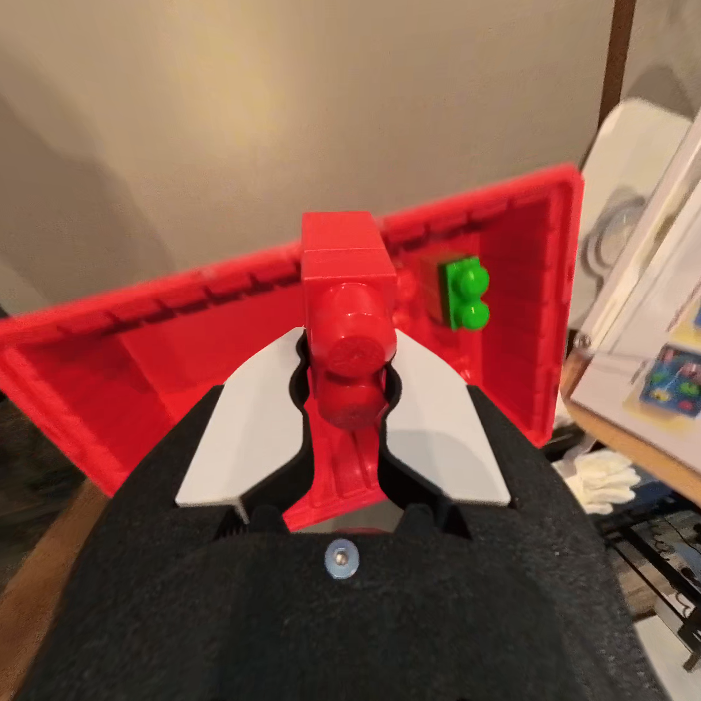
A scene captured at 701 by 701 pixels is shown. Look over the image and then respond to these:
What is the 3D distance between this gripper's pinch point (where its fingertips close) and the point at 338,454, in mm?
261

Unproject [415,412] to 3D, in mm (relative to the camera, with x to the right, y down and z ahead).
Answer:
(18, 18, 83)

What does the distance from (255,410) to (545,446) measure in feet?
1.285

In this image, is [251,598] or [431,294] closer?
[251,598]

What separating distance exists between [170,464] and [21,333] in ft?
0.664

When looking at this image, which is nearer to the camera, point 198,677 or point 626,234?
point 198,677

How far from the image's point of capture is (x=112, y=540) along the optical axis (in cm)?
5.5

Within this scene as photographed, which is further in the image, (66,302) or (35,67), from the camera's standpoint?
(66,302)

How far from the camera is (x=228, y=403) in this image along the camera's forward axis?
8.6 centimetres

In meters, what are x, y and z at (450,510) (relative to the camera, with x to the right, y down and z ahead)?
(0.021, 0.034, 0.063)

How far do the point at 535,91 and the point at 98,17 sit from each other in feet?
1.124

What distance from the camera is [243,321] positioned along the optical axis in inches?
12.05

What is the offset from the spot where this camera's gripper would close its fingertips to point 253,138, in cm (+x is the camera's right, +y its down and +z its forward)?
(-7.8, -16.6, 9.9)

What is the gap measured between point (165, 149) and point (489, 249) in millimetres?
304

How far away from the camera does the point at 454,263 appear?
0.259 meters

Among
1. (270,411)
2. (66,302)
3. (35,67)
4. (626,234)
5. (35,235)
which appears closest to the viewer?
(270,411)

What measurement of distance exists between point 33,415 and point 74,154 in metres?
0.198

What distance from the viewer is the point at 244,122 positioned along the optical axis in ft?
0.778

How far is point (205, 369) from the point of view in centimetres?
32.1

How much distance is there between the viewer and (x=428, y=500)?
0.215ft

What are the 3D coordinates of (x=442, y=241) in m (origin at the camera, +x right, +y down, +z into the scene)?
(0.096, -0.113, 0.306)

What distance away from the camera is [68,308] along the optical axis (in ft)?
0.597

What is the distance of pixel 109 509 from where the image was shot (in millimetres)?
60

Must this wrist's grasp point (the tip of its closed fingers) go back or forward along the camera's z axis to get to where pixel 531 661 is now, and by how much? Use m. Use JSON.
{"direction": "back", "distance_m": 0.105}

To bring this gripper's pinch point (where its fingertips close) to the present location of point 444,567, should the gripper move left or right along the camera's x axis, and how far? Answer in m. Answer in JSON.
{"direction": "right", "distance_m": 0.017}

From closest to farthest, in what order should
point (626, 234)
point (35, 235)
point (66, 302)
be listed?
point (35, 235)
point (66, 302)
point (626, 234)

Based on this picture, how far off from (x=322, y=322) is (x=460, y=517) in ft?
0.198
